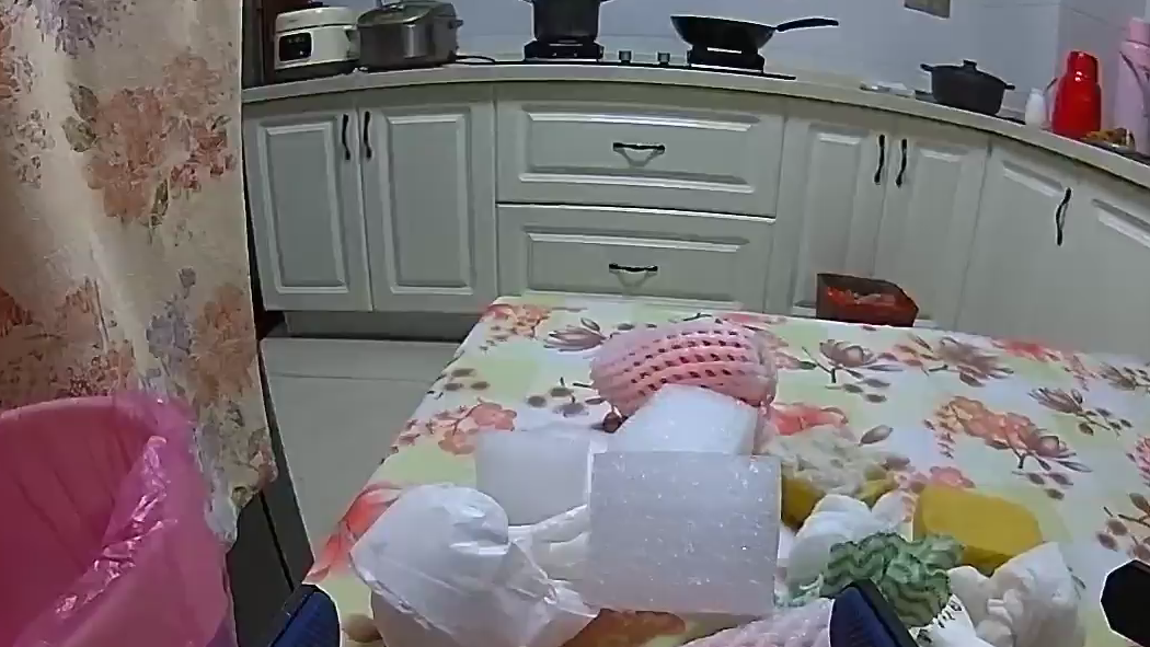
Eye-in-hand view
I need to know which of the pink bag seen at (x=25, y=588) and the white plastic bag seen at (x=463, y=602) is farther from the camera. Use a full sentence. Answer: Of the pink bag seen at (x=25, y=588) and the white plastic bag seen at (x=463, y=602), the one farther from the camera is the pink bag.
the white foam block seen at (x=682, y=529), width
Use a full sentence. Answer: The estimated width of the white foam block seen at (x=682, y=529) is 6.0 cm.
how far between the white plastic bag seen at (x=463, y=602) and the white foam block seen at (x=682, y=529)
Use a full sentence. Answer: The white plastic bag seen at (x=463, y=602) and the white foam block seen at (x=682, y=529) sit about 7.9 cm from each other.
